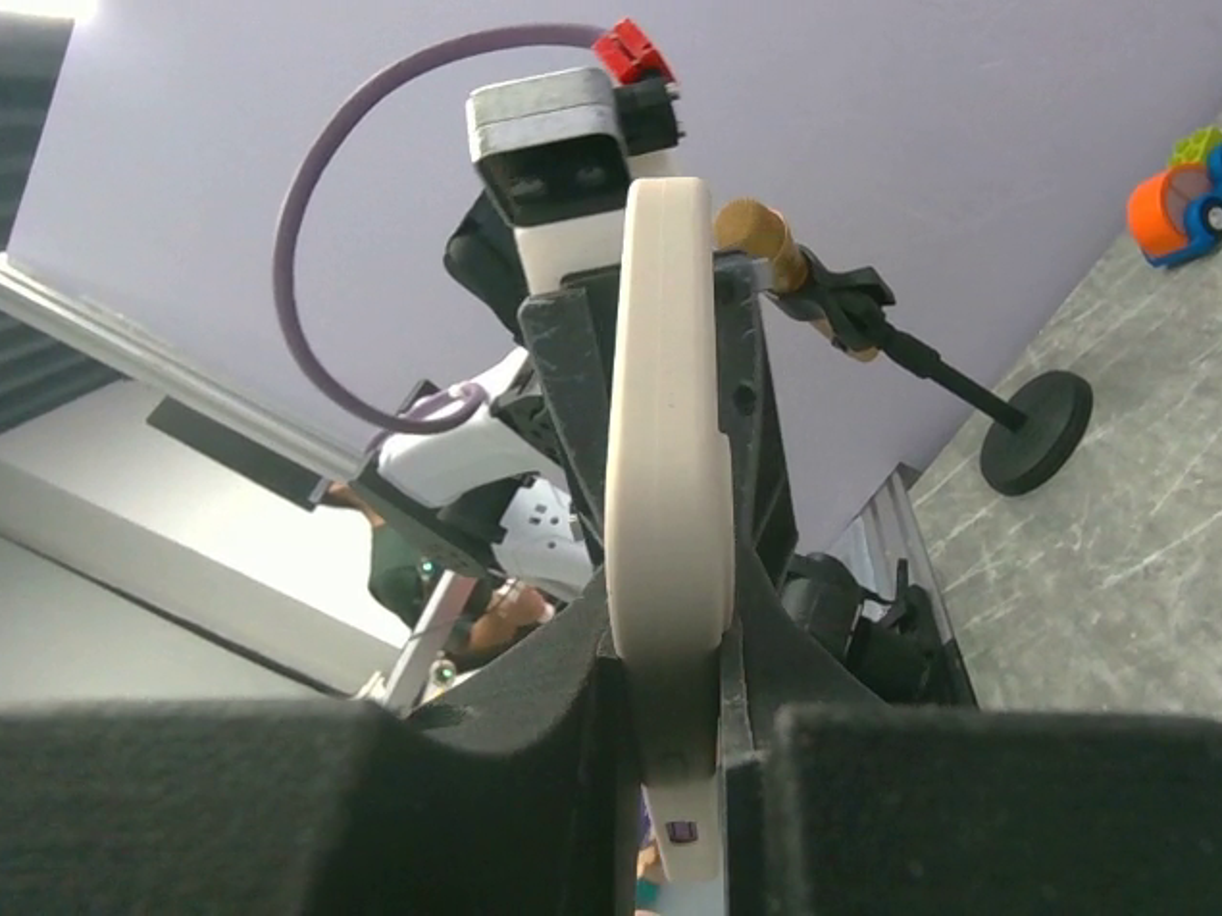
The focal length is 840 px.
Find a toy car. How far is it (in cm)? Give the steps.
Pixel: (1184, 203)
Edge pixels: (1178, 165), (1218, 244)
Span in pixels = √((1218 − 1178)² + (244 − 165)²) = 89 px
Physical span ≈ 6.3 cm
Distance = focal length × physical span / span in pixels = 840 × 6.3 / 89 = 59.5 cm
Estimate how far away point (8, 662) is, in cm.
276.0
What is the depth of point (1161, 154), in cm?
72.8
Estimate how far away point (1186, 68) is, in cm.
69.9
